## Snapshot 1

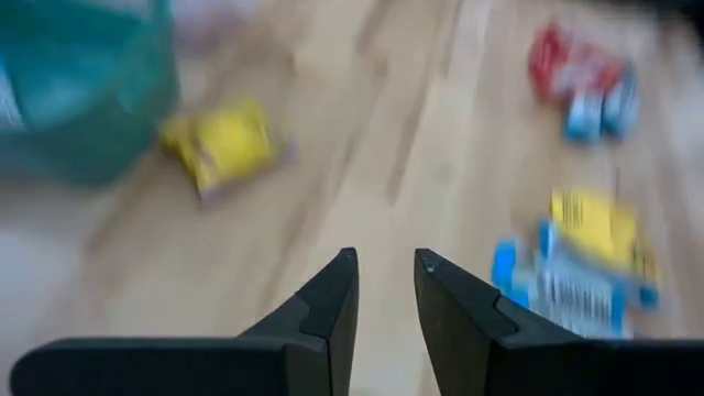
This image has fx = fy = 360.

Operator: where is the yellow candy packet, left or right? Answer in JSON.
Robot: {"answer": "left"}
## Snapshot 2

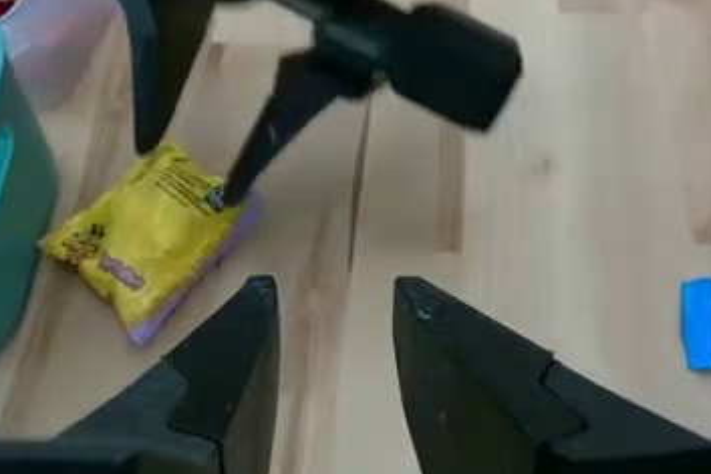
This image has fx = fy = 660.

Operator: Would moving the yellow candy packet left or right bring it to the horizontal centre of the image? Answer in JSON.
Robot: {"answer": "right"}
